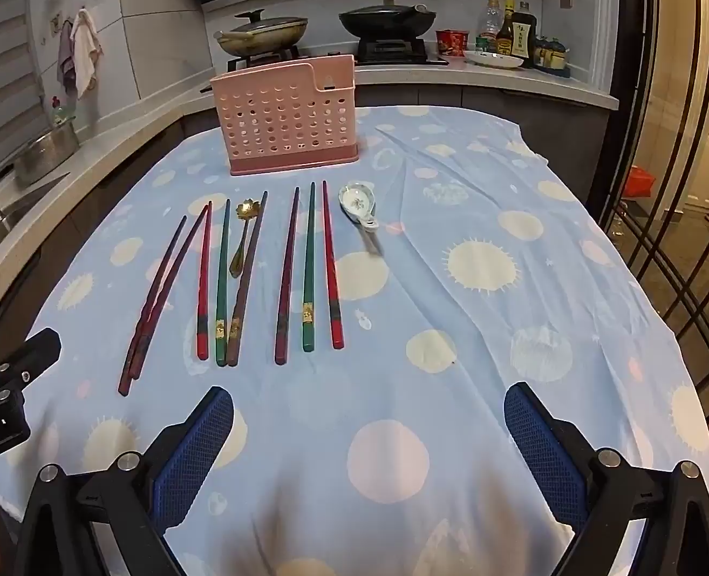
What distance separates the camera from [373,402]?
7.55 inches

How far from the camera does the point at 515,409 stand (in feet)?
0.329

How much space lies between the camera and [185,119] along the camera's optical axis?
31.63 inches

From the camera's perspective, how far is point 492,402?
18.2 centimetres

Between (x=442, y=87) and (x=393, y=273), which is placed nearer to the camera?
(x=393, y=273)

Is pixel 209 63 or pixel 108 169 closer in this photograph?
pixel 108 169

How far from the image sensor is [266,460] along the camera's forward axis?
169 mm

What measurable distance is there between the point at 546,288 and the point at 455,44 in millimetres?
1167

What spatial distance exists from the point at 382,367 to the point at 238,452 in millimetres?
105

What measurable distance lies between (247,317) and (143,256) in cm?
18.1

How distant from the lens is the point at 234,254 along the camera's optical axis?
11.99 inches

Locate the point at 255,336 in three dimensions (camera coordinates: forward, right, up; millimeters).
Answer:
(234, -72, -35)

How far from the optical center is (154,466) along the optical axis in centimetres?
6.4

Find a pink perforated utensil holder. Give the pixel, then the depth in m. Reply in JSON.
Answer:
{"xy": [288, 120], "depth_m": 0.383}

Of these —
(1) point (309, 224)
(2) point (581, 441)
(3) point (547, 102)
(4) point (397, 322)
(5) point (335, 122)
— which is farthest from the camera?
(3) point (547, 102)

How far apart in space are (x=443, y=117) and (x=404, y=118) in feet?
0.242

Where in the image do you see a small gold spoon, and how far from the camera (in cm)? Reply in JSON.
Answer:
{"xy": [242, 236], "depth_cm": 32.3}

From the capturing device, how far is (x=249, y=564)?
12.4 centimetres

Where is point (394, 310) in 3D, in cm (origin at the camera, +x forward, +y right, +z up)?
(24.2, 2.9, -1.6)

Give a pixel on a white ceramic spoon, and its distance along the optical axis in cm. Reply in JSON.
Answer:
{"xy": [361, 207], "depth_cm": 34.0}

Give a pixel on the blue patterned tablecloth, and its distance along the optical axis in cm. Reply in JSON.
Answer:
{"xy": [450, 312], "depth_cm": 23.6}
